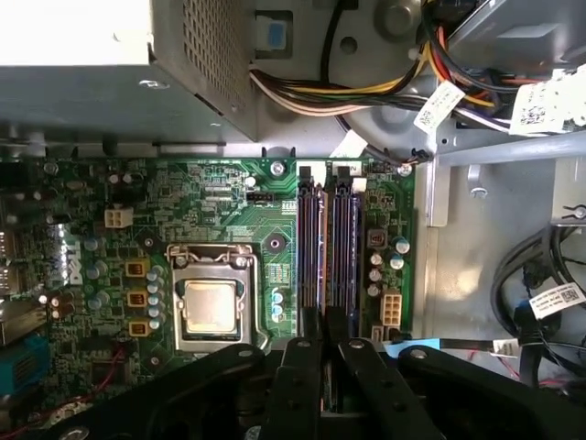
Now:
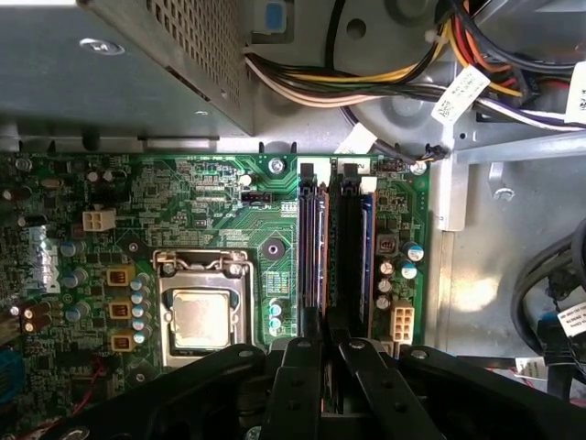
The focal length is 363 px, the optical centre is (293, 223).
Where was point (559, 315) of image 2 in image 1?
[531, 301]
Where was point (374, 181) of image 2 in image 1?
[364, 182]
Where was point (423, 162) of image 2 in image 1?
[409, 165]
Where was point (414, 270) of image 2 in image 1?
[401, 262]
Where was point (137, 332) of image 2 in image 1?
[153, 319]
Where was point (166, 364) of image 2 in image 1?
[178, 348]
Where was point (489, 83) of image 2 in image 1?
[464, 96]
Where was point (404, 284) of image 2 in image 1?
[393, 274]
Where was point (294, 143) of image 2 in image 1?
[293, 148]
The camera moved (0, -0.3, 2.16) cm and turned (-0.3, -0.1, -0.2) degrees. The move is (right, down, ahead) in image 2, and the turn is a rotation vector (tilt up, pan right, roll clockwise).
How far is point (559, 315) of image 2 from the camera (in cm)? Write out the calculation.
Same point in image 1: (531, 301)
Lens distortion: small
Without the rotation = (531, 301) rotated by (0.3, 0.1, 0.2) degrees = (531, 300)
Disparity in x = 531 - 559 = -28 px
Pixels from centre = 531 - 293 = 238 px
Depth = (focal length * move right - pixels from centre * move ahead) / disparity = (363 * 0 - 238 * 2.16) / (-28) = (0 - 514.08) / (-28) = -514.08 / (-28) = 18.4 cm
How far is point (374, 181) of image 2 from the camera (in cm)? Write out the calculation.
Same point in image 1: (364, 182)
Lens distortion: small
Without the rotation = (364, 182) rotated by (0.3, 0.1, 0.2) degrees = (365, 180)
Disparity in x = 365 - 374 = -9 px, too small to triangulate
Depth by eye ~ 16.5 cm
